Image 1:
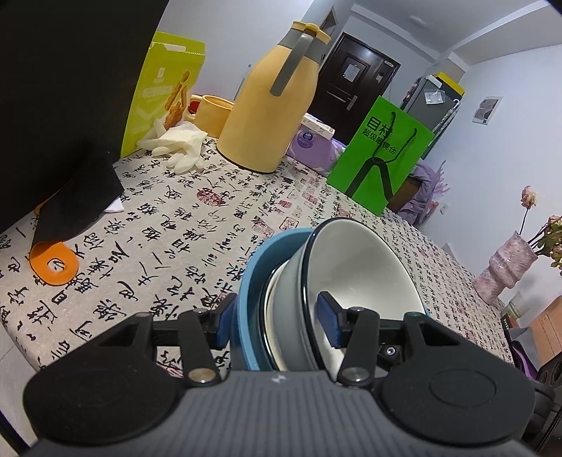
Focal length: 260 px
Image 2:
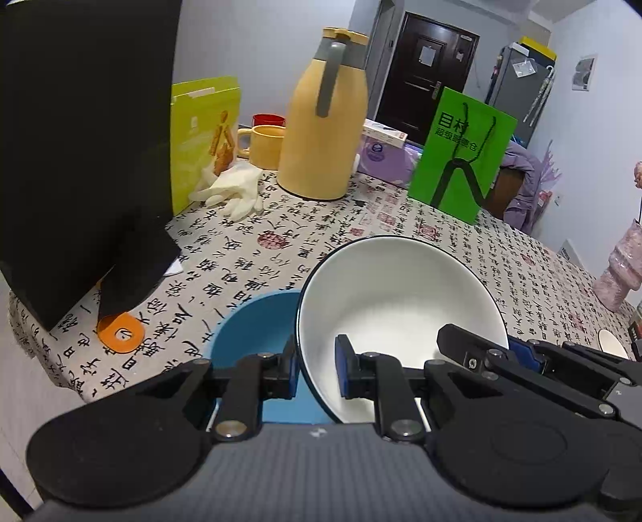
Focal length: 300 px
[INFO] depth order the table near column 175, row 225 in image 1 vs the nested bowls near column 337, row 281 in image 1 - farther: the table
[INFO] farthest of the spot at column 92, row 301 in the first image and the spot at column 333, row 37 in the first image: the spot at column 333, row 37 in the first image
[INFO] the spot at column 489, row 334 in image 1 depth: 49.1 cm
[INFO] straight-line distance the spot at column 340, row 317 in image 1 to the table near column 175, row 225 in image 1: 25.1 cm
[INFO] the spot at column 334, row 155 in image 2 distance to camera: 49.1 cm
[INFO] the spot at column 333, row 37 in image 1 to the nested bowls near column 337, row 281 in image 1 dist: 473.7 cm
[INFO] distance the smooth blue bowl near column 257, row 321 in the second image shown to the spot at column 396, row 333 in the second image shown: 12.2 cm
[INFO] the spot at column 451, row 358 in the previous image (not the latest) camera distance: 5.7 cm
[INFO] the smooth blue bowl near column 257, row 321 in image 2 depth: 24.5 cm
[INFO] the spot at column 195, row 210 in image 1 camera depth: 33.9 cm
